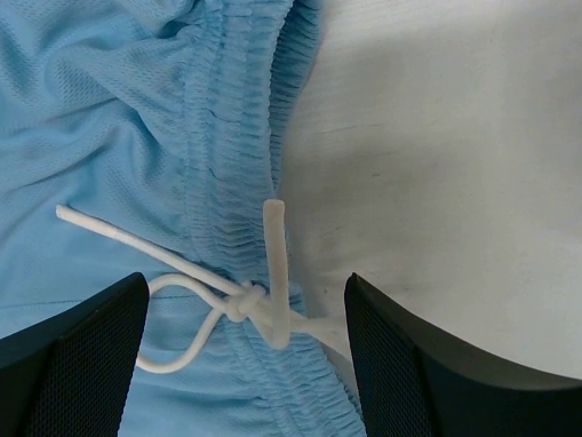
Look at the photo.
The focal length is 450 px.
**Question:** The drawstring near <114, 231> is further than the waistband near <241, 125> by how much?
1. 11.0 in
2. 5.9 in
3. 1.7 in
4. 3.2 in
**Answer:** 3. 1.7 in

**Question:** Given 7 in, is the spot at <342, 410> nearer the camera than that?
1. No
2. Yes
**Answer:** 1. No

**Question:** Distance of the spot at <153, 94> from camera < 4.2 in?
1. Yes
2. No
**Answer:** 2. No

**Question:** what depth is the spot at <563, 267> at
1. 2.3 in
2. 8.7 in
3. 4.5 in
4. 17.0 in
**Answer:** 2. 8.7 in

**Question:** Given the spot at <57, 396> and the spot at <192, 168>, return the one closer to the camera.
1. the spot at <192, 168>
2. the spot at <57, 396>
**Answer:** 2. the spot at <57, 396>

